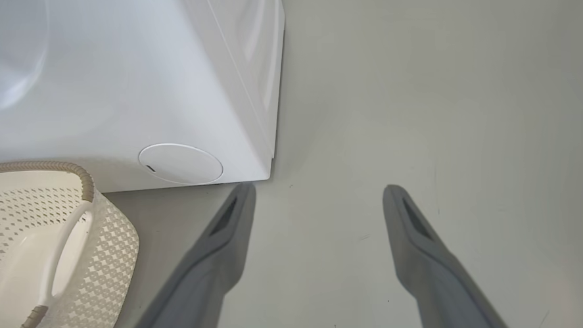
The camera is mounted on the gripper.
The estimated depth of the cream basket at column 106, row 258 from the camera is 15.2 in.
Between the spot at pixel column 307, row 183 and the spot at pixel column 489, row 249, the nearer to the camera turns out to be the spot at pixel column 489, row 249.
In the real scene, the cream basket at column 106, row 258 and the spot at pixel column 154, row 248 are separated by 3.3 in, point to point.
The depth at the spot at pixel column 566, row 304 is 12.4 in.
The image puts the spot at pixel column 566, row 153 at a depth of 15.5 in.
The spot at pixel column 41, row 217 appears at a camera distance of 19.7 in.
